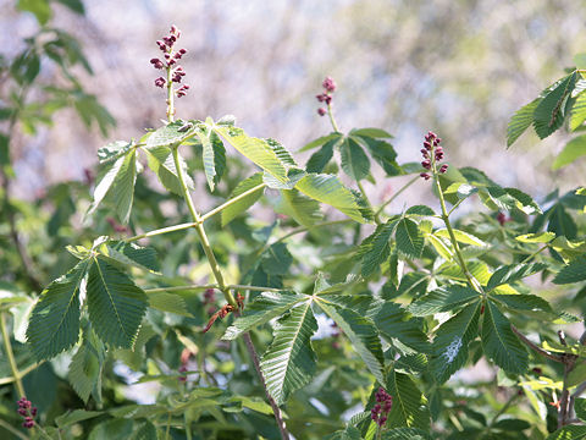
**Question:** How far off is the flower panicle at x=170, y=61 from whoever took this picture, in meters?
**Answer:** Approx. 0.908 m

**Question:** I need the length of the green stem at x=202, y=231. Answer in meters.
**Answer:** Approx. 0.164 m

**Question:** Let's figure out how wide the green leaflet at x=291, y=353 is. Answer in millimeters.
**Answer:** Approx. 41 mm

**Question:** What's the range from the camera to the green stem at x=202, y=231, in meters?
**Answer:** Approx. 0.920 m

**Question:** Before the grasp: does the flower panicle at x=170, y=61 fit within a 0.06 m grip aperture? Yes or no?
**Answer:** Yes

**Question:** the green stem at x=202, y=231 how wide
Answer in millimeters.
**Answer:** Approx. 7 mm

